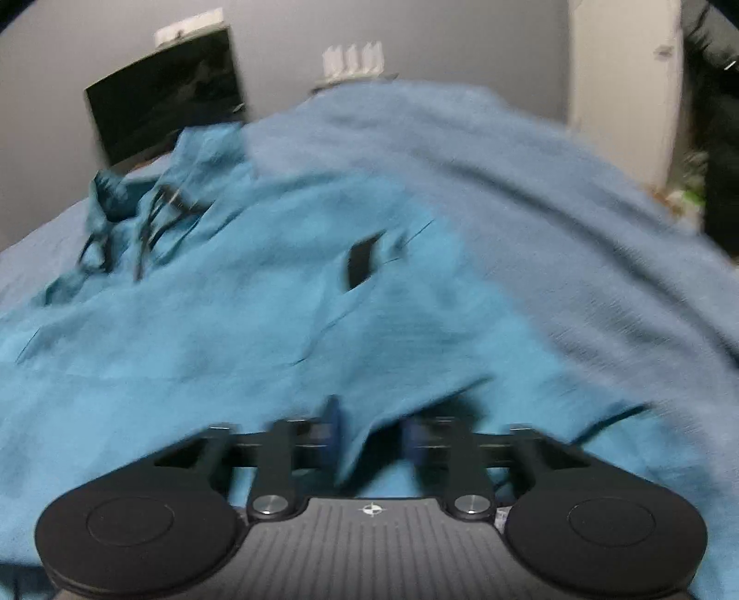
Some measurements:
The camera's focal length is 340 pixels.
> Report the depth value at the spot at pixel x=433, y=41. [m]
1.69
> So how far away from us is the spot at pixel x=276, y=489 in this picture? [m]
0.06
> What's the depth of the spot at pixel x=483, y=50 in this frame? [m]
1.78
> Can you tell how far the spot at pixel x=299, y=84 is from the camera? [m]
1.71
